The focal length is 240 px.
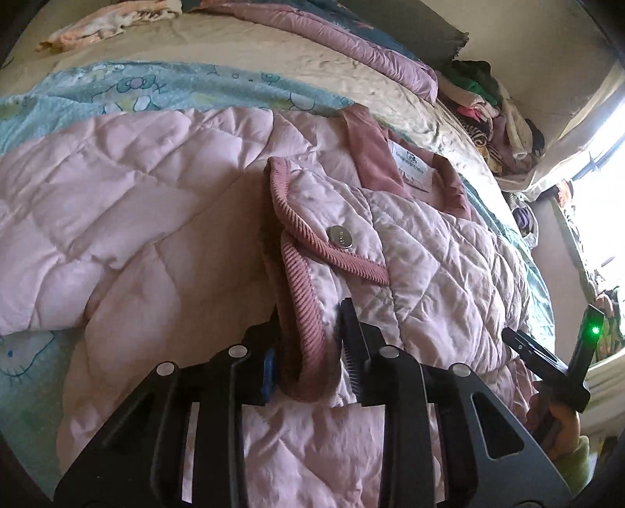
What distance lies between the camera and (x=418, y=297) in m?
0.130

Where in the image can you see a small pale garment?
(109, 23)

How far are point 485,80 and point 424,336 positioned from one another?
1.774 meters

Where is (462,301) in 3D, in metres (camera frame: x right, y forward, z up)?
(0.104, 0.140, -0.036)

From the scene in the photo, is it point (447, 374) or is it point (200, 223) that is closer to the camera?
point (447, 374)

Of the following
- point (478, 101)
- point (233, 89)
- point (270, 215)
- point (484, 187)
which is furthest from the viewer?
point (478, 101)

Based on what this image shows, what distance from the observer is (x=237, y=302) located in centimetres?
11.8

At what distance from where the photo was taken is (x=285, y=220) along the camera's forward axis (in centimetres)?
11.5

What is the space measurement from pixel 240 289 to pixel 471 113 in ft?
5.373

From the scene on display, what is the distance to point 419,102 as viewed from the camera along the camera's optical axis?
2.455ft

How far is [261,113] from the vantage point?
0.686 ft

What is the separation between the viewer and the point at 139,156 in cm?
12.8

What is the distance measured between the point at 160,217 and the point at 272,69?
40.3cm

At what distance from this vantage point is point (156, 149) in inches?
5.37

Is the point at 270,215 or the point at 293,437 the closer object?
the point at 293,437

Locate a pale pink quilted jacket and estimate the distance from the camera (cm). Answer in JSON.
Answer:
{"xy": [116, 203], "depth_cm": 10.6}

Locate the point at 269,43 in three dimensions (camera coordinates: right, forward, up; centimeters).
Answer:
(-11.3, 46.7, 55.2)

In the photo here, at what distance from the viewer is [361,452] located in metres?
0.103

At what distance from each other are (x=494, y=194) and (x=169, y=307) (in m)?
0.899
